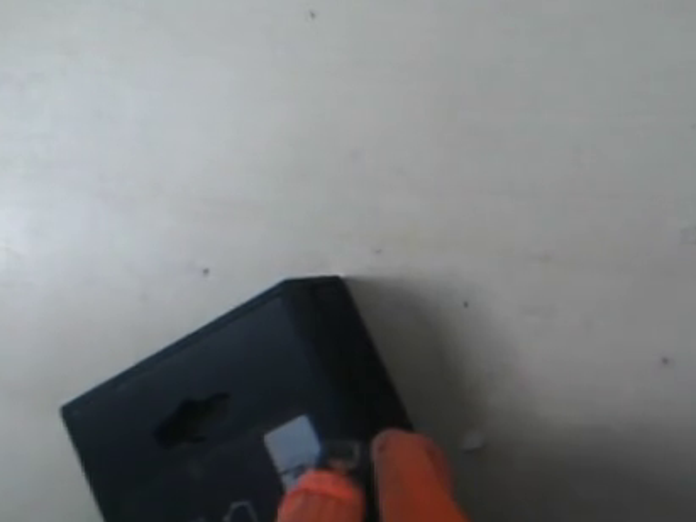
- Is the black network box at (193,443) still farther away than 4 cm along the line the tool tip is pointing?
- No.
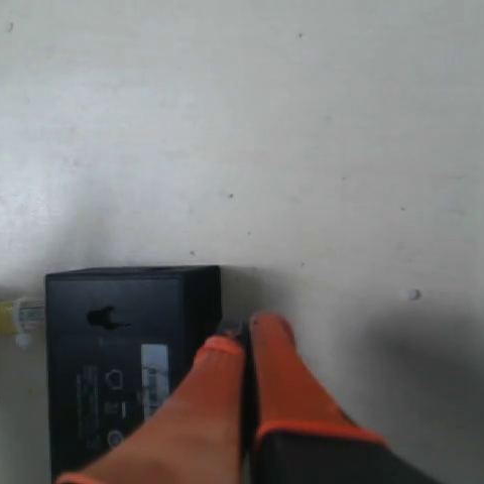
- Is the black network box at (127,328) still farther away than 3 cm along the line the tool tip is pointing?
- No.
